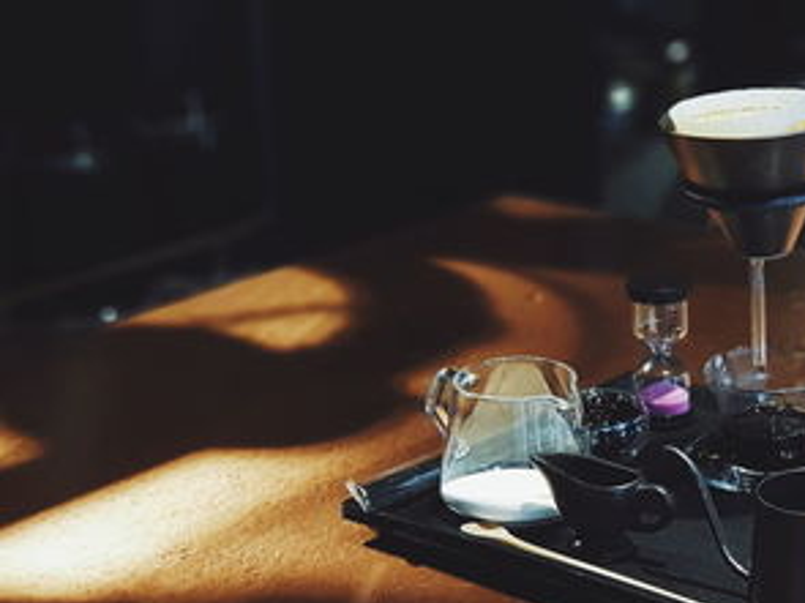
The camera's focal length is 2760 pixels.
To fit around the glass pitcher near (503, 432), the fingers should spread 0.3 feet.
